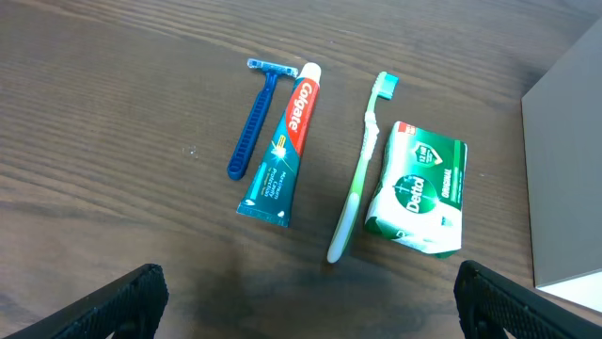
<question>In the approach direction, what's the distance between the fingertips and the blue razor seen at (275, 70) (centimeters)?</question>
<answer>21 centimeters</answer>
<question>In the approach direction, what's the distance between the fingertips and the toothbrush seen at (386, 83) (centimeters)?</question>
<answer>21 centimeters</answer>
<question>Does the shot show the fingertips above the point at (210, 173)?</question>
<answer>No</answer>
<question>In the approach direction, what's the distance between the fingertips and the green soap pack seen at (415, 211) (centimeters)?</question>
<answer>9 centimeters</answer>
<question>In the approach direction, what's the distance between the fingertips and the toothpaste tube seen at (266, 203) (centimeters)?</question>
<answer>10 centimeters</answer>
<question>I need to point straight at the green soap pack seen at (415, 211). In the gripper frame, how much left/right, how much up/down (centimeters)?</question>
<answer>Right: 7 centimeters, down: 3 centimeters</answer>
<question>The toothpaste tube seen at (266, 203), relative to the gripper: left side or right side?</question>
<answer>Left</answer>
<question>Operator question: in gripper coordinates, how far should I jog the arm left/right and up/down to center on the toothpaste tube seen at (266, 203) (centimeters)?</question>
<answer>Left: 2 centimeters, down: 4 centimeters</answer>
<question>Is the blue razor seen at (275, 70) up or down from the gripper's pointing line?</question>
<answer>Up</answer>
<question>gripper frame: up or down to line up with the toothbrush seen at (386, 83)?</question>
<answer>Up</answer>
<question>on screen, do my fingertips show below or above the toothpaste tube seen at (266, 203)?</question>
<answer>Below</answer>
